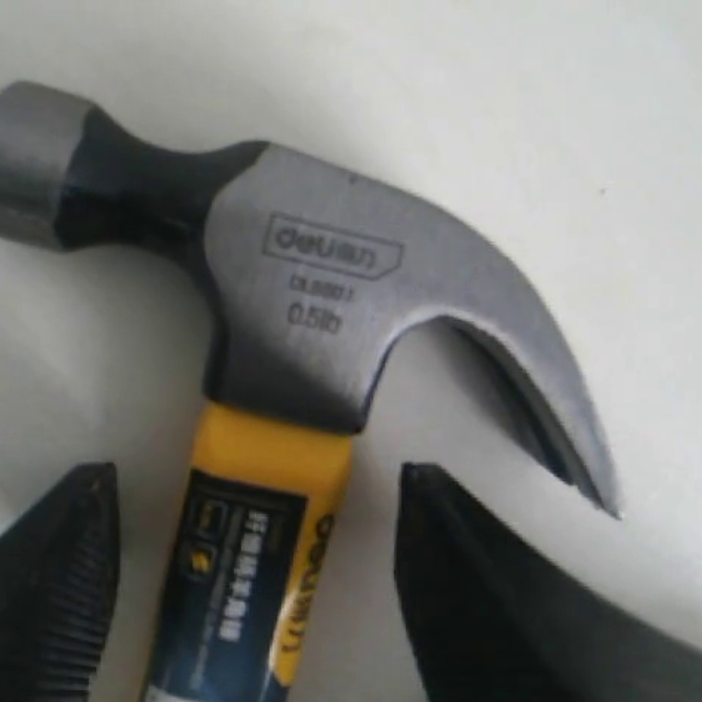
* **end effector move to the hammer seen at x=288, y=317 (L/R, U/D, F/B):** 0.003 m right, 0.036 m up, 0.002 m back.
